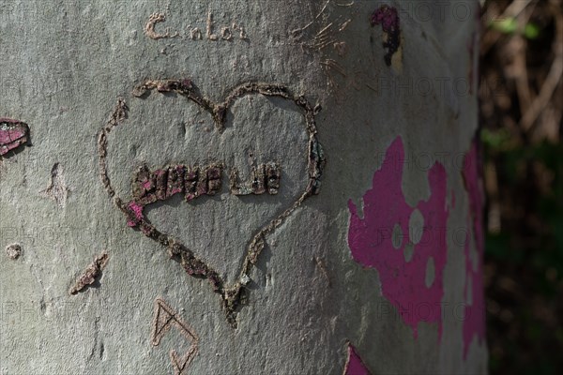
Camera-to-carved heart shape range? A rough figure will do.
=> Roughly 94 cm
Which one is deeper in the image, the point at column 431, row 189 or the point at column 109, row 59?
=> The point at column 431, row 189
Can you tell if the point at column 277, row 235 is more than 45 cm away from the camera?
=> Yep
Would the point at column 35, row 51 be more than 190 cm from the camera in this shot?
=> Nope
